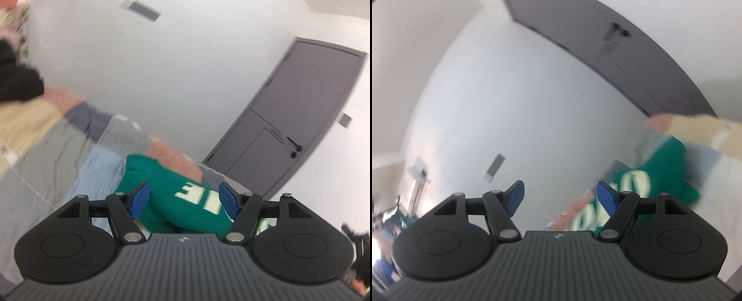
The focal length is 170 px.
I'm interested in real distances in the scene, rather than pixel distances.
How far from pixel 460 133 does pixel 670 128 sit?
1.82 m

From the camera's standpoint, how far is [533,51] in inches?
61.75

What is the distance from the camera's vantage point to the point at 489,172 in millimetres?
1633

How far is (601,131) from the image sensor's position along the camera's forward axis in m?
1.61

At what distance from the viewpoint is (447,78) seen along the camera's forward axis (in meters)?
1.55

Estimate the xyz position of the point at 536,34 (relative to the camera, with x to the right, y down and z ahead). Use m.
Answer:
(-0.254, -1.157, 1.550)

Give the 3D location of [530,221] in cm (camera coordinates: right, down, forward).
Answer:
(-32.2, 84.5, 166.2)

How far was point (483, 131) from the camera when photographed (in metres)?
1.61

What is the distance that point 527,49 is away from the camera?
1.57 m

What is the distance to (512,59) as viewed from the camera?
61.93 inches

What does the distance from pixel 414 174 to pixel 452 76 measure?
126.6cm

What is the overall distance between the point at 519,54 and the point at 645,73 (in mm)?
1238

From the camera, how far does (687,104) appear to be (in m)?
0.90

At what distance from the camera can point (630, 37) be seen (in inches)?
31.45

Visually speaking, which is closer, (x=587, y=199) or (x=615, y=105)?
(x=587, y=199)

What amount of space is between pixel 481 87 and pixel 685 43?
176.3 centimetres

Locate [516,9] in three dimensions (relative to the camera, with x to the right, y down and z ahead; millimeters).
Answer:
(-434, -1307, 1263)

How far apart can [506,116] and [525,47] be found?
29.98 inches

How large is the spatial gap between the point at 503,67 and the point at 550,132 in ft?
2.76

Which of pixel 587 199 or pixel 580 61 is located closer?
pixel 587 199
